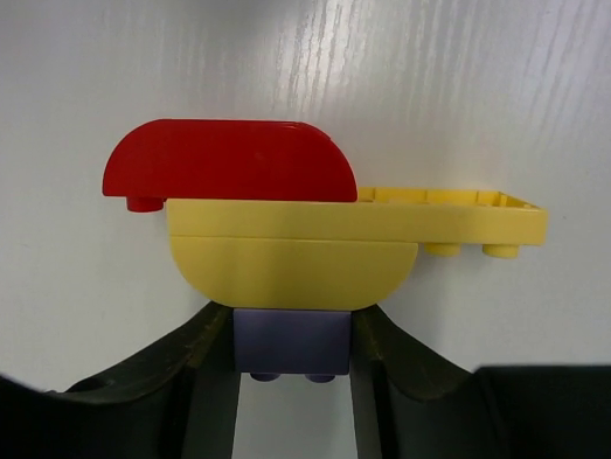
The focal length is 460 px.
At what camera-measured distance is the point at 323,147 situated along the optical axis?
4.32 inches

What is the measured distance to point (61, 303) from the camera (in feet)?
0.527

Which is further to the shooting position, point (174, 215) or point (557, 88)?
point (557, 88)

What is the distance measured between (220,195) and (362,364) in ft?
0.171

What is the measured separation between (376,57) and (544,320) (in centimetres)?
10.3

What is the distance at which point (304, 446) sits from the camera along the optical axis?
0.168m

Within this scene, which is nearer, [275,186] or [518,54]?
[275,186]

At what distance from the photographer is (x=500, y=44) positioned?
0.134m

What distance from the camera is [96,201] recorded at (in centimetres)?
15.2

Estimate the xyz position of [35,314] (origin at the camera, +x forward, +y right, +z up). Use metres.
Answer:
(0.162, -0.096, -0.030)

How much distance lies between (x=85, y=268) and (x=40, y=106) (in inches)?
2.11

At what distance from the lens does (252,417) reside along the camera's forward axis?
0.167 meters

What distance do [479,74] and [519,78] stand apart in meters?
0.012

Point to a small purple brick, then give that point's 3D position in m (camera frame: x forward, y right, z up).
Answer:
(291,340), at (0.120, -0.004, -0.029)

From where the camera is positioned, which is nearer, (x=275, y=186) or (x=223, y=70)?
(x=275, y=186)

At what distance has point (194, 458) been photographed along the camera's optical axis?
0.270ft

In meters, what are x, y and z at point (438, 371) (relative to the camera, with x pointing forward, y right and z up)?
(0.078, 0.023, -0.025)

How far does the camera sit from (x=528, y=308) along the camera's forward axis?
0.151m

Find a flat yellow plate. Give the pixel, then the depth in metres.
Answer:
(470, 214), 0.110 metres
